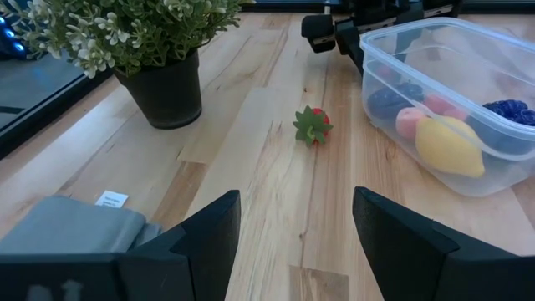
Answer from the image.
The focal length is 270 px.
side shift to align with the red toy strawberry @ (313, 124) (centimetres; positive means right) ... 3.1
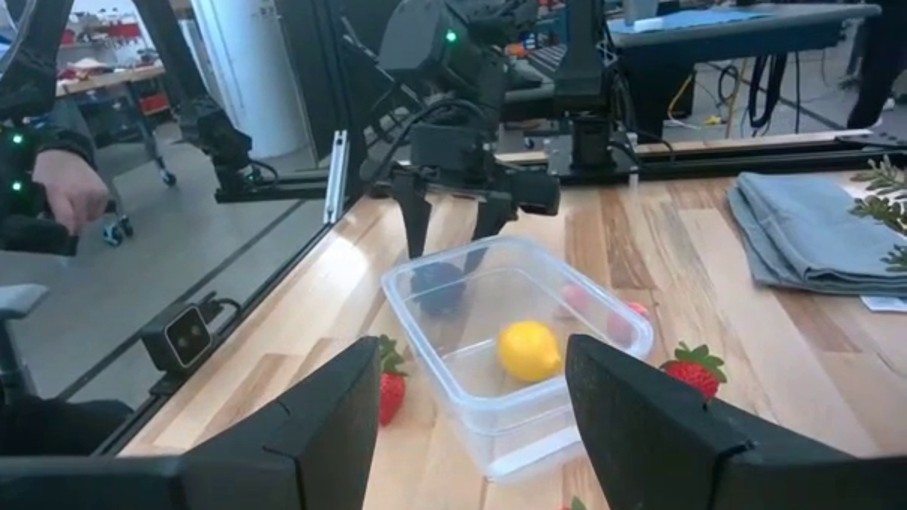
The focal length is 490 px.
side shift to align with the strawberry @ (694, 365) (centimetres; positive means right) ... 16.1
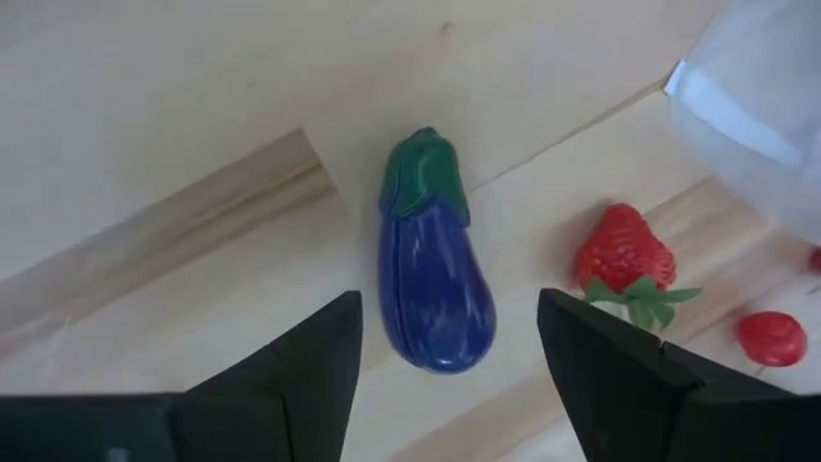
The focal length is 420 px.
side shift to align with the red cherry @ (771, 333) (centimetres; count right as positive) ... 15.2
